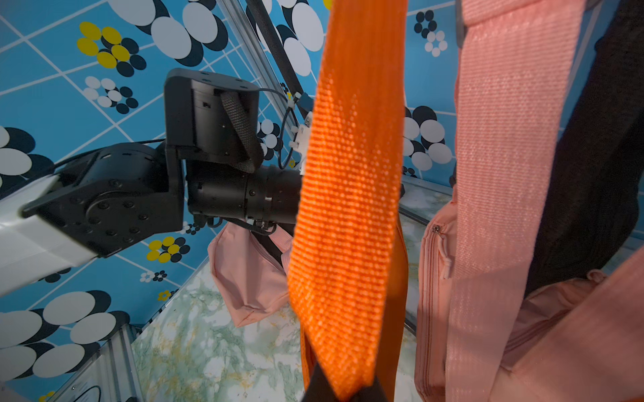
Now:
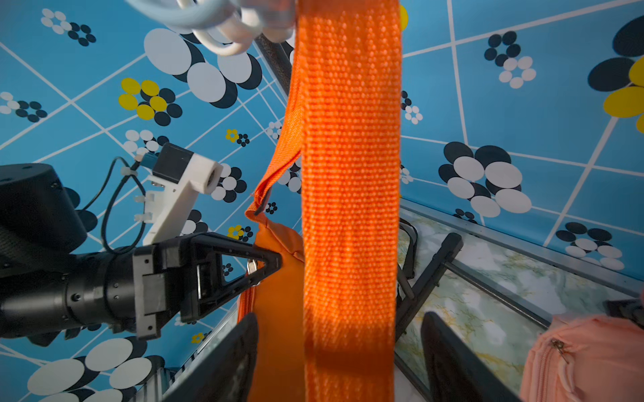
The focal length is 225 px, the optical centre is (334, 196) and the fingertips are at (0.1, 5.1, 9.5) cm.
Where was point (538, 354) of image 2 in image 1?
[427, 240]
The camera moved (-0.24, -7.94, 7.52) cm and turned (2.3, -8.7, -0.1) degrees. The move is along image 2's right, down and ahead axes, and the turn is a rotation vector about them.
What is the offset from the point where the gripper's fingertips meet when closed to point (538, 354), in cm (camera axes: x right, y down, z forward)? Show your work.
Match in image 1: (427, 240)
Lens distortion: small
Corrected for the turn = (427, 240) rotated by (-2.3, 8.7, 0.1) degrees = (471, 254)
Parallax in y = 254 - 354 = -100 px
Pixels from centre = 254 - 196 = 58 px
Depth = (focal length * move down - pixels from centre * move ahead) / parallax = (225 * (-7.94) - 58 * 7.52) / (-100) = (-1786.5 - 436.16) / (-100) = -2222.66 / (-100) = 22.2 cm
Right of the camera ≈ 20.1 cm
Down from the camera ≈ 14.6 cm
Offset = (right, down, depth) - fingertips = (20.1, 14.6, 22.2) - (0.1, 5.1, 9.5) = (20.0, 9.5, 12.7) cm
Between the fingers? no
